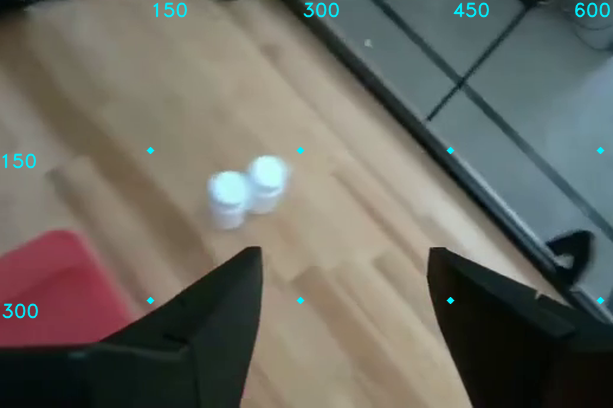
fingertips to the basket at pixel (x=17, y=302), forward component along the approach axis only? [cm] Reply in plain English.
The basket at pixel (x=17, y=302) is 18.9 cm ahead.
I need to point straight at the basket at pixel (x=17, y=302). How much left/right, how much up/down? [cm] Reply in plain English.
27.9 cm to the left and 15.5 cm down in the end effector's frame.
